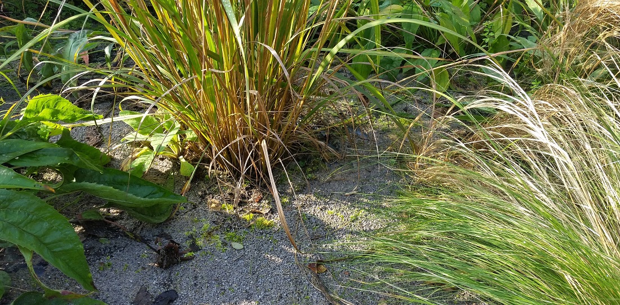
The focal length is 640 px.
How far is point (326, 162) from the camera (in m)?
1.144
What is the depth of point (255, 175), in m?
1.094
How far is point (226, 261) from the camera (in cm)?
96.2
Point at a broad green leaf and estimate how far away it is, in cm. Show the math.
Location: (126, 193)
Endpoints: (74, 178), (186, 201)
Size in the image = √((186 - 74)² + (201 - 178)²) = 114 px
True size ≈ 17.0 cm
Depth = focal length × true size / size in the image = 640 × 17.0 / 114 = 95.4 cm
